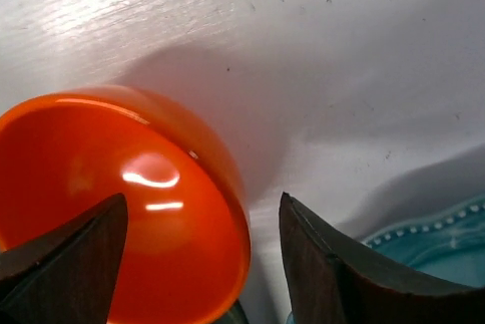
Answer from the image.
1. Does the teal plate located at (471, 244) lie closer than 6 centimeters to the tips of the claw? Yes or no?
no
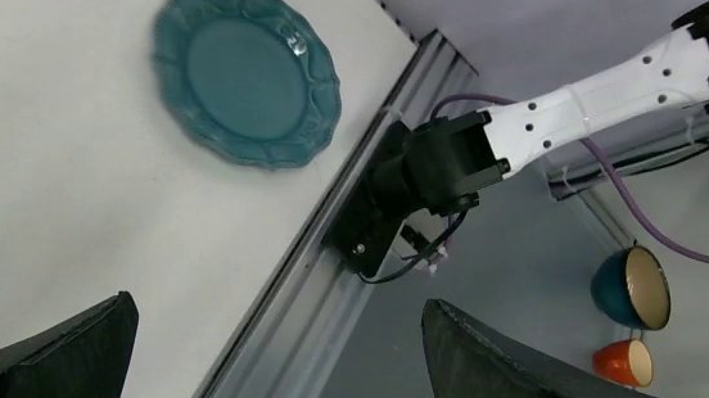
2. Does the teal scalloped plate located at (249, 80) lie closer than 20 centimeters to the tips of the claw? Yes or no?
no
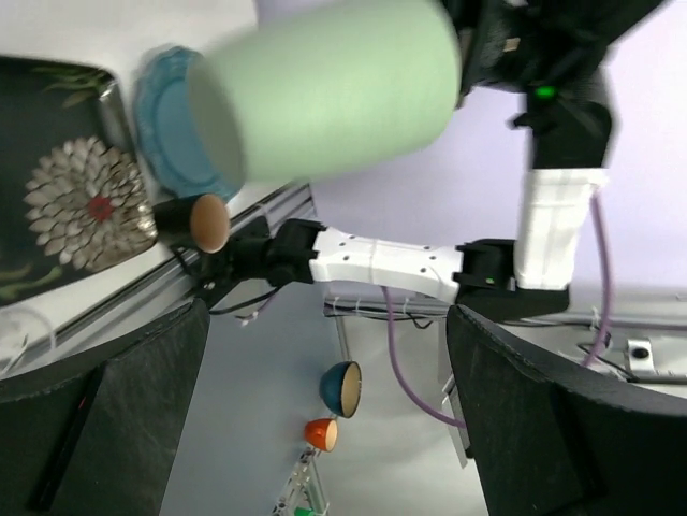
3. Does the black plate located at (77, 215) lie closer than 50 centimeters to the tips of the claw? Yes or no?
yes
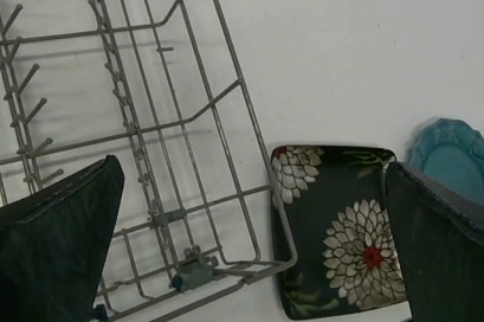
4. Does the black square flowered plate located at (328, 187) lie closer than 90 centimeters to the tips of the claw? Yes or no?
yes
